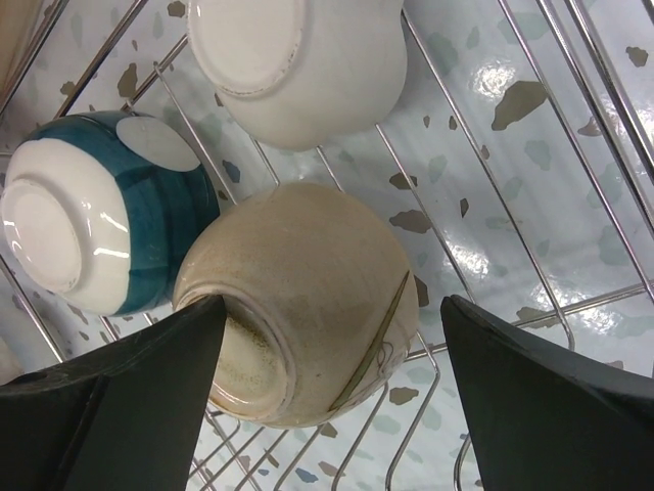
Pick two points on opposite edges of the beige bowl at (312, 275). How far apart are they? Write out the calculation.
Actual size ~ 9.7 cm
Opposite edges: (256, 195), (342, 413)
Apparent size = sqrt((342 - 256)**2 + (413 - 195)**2) = 234 px
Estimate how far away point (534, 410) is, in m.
0.078
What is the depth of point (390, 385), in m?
0.244
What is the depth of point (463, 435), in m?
0.234
